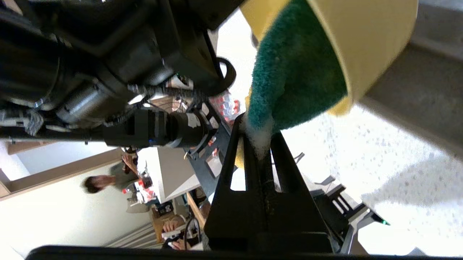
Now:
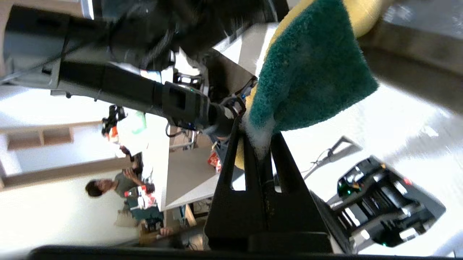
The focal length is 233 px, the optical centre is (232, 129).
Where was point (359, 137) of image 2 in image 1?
[331, 167]
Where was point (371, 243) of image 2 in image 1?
[370, 222]
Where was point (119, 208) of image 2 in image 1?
[128, 197]
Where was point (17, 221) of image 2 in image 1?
[31, 221]
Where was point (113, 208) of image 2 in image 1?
[122, 197]
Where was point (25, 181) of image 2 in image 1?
[29, 184]
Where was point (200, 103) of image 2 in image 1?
[154, 120]
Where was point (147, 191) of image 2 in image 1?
[144, 186]
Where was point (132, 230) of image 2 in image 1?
[144, 215]
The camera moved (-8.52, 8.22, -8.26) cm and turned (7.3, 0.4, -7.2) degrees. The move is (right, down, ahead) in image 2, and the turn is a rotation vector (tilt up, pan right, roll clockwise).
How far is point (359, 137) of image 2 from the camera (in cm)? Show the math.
Match in image 1: (331, 167)
Lens distortion: small
With the camera's turn undone = (331, 167) rotated by (-7.3, -0.4, 7.2) degrees = (325, 211)
Shift in y = 211 − 137 = 74 px
Pixels from centre = 211 − 129 = 82 px
Depth = (focal length × move down − pixels from centre × move ahead) / shift = (233 × 8.22 − 82 × (-8.26)) / 74 = (1915.26 − (-677.32)) / 74 = 2592.58 / 74 = 35.0 cm
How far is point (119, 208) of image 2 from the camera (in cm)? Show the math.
Match in image 1: (128, 197)
Lens distortion: small
With the camera's turn undone = (128, 197) rotated by (-7.3, -0.4, 7.2) degrees = (111, 216)
Shift in x = 111 − 119 = -8 px, too small to triangulate
Estimated depth ≈ 375.3 cm
